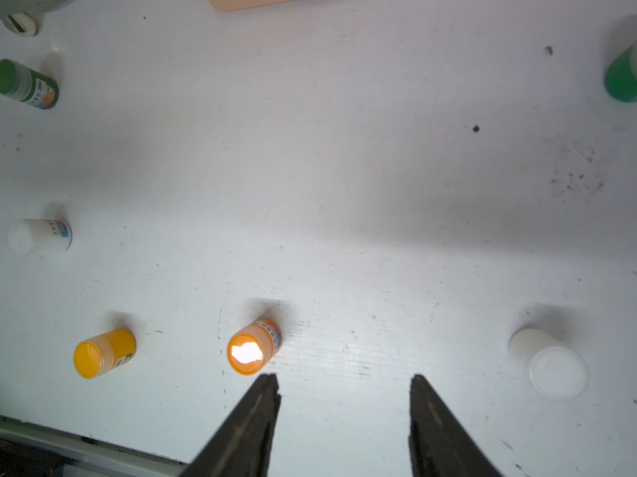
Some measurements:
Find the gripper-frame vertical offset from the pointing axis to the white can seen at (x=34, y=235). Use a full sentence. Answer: In gripper coordinates, the vertical correction needed to align with the white can seen at (x=34, y=235) is 1.1 in down.
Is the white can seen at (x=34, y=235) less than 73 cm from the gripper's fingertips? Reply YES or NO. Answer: YES
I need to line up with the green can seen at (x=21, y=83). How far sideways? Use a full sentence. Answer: To be in line with the green can seen at (x=21, y=83), the fingertips should slide 12.3 in to the left.
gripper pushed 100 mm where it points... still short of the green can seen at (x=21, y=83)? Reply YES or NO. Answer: YES
